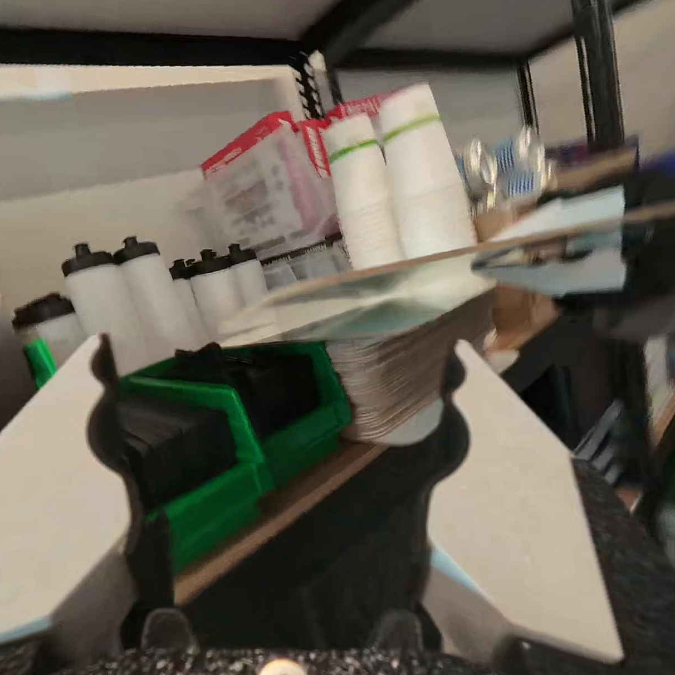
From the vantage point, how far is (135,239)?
0.611m

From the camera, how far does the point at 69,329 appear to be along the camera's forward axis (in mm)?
546

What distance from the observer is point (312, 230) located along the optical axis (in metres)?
0.772

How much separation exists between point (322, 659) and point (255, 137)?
2.745 ft

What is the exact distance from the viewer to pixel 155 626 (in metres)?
0.052

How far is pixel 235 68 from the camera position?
1.131 m

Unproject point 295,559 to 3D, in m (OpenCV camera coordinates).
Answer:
(-0.036, 0.174, 0.332)

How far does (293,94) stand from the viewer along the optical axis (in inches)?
49.39

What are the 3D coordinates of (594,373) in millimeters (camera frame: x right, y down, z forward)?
(429, 70, 840)

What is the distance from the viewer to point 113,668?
44 millimetres

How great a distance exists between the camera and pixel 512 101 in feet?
6.898

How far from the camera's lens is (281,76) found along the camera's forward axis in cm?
122.0

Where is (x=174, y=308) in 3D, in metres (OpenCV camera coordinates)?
(-0.242, -0.038, 0.625)
